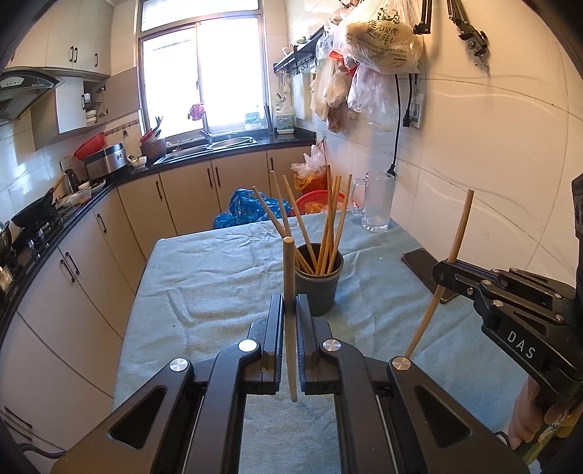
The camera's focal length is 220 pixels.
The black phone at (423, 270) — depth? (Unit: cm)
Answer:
About 43.3 centimeters.
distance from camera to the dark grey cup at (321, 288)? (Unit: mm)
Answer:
329 millimeters, roughly.
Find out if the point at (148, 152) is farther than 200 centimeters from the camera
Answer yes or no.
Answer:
no
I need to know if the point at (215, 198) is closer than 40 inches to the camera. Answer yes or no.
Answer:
no
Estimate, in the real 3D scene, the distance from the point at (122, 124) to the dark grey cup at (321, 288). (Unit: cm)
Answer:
The distance is about 209.4 centimeters.
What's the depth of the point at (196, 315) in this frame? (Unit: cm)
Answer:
It's 37.2 centimeters away.
